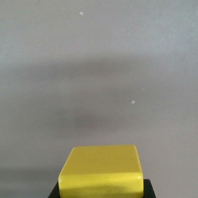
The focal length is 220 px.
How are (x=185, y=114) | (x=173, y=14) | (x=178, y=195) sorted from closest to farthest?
1. (x=173, y=14)
2. (x=185, y=114)
3. (x=178, y=195)

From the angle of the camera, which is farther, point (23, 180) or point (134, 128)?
point (23, 180)

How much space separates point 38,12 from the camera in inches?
14.90

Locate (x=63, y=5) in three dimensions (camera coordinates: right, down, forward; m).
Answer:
(-0.057, -0.153, 0.369)

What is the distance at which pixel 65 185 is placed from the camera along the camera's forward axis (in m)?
0.127

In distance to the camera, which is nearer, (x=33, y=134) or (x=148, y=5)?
(x=148, y=5)

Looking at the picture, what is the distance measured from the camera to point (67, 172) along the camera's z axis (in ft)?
0.433

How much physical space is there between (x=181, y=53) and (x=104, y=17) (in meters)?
0.140

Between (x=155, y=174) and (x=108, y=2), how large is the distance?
317mm

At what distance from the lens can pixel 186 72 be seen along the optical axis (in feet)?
1.164

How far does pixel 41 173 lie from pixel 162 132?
257 mm

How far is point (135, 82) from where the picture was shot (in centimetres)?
37.4

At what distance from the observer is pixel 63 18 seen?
373mm

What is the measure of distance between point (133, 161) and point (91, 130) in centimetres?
27.3

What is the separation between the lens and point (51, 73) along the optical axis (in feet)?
1.302

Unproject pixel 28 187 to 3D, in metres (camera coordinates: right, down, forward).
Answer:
(-0.146, 0.186, 0.458)

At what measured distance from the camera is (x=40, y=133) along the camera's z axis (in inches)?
16.80
